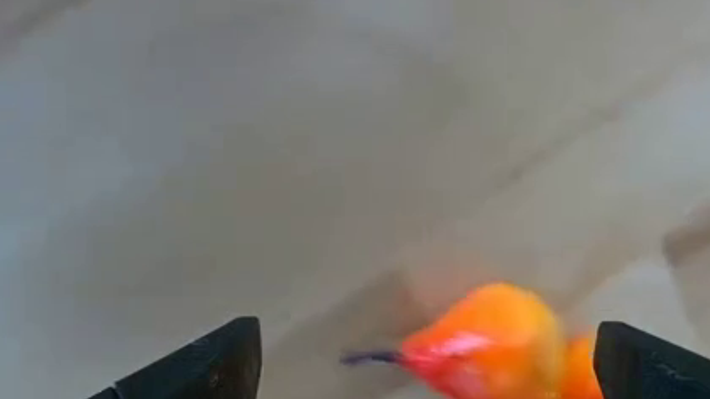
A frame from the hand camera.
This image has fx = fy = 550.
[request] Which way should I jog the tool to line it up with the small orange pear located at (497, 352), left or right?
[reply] Right!
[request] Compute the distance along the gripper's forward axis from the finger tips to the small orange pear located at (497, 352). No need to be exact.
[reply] 0.01 m in the pointing direction.
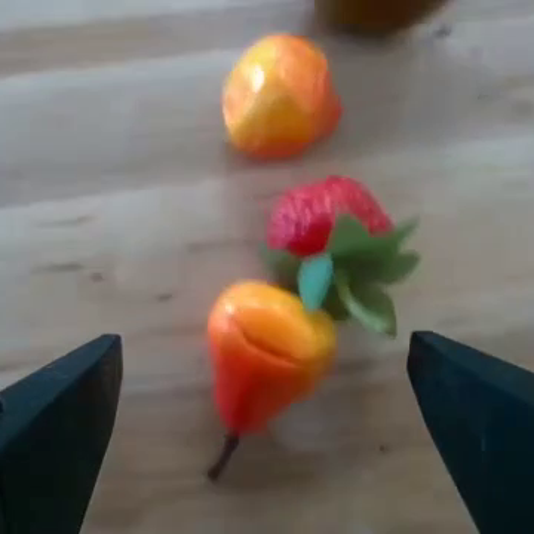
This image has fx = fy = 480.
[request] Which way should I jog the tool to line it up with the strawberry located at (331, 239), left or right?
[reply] Right!
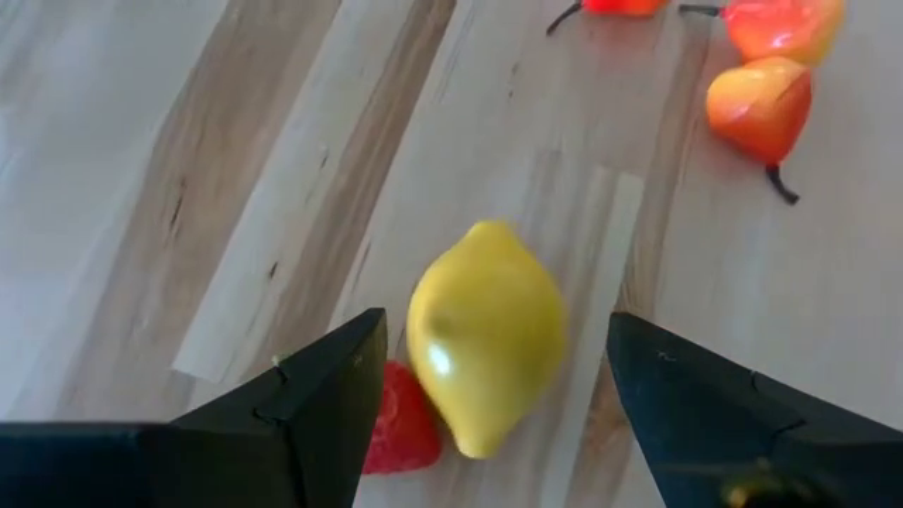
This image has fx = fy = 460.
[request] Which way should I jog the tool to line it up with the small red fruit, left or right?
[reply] Left!
